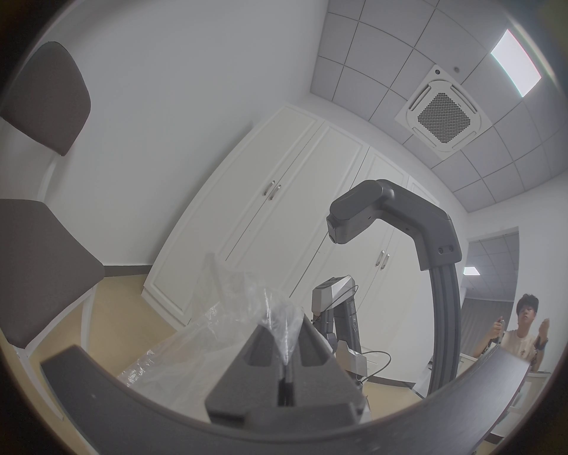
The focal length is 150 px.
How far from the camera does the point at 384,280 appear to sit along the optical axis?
2.634ft

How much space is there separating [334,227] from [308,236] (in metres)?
0.64

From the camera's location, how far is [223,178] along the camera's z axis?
0.89m

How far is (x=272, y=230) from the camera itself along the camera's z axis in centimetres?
84.2

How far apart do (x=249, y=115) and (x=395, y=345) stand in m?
2.05

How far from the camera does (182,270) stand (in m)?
0.78

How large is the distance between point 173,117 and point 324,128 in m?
0.98

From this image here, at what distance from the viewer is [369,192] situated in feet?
0.65

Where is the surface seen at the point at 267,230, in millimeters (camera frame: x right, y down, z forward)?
(-89, 16, 841)

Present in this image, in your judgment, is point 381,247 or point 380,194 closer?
point 380,194

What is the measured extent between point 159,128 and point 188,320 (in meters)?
1.05

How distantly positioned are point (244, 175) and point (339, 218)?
32.76 inches

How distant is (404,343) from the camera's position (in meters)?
0.70

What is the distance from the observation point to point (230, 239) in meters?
0.82

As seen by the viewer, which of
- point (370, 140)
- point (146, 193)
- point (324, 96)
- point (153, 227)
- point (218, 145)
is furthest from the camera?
point (324, 96)

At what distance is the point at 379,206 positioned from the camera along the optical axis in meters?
0.20

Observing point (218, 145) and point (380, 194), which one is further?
point (218, 145)

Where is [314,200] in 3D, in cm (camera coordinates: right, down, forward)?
(18.3, -15.5, 87.8)

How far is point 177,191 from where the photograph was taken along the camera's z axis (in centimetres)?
92.3

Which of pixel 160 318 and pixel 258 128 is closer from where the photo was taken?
pixel 160 318

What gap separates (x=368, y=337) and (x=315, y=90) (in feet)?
8.93

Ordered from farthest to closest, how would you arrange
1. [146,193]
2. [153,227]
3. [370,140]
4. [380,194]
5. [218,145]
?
[370,140] > [218,145] > [153,227] > [146,193] > [380,194]

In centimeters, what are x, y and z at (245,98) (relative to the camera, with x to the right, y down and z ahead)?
(-28.8, -97.9, 92.9)
